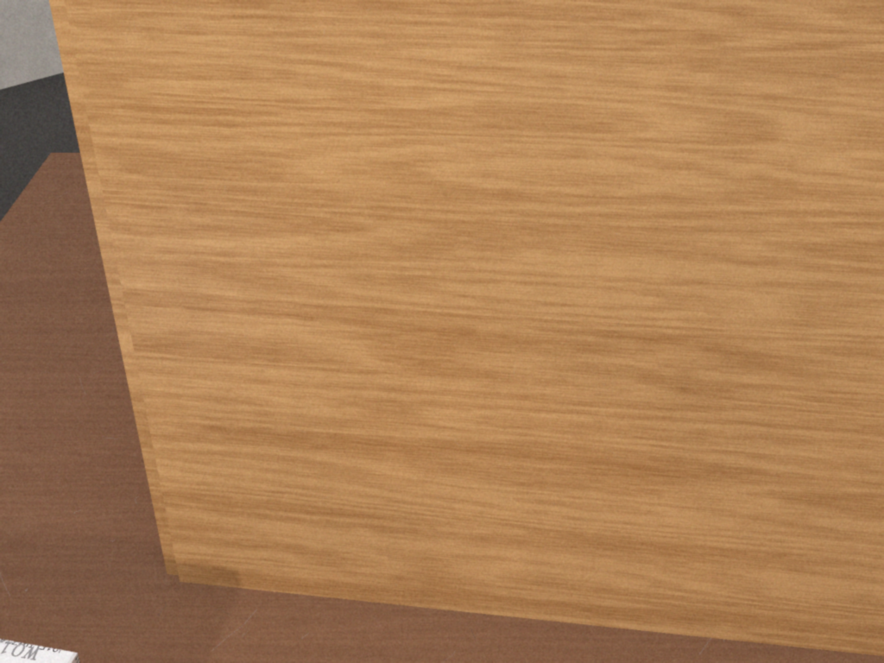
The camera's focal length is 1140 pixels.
- What's the depth to the spot at (694,106), in cm? Just the number.
= 33.8
- What distance separates the spot at (419,434) from the camera, in cm? Just the number.
= 42.4
- How much distance separates the camera from the spot at (581,512), in cm? Just the number.
= 43.3
- From where this photo was taken, how far away is the spot at (729,455), in cm? Just the number.
= 40.7
- Depth of the spot at (823,626) from the viewer, in cm? Just the number.
= 44.6
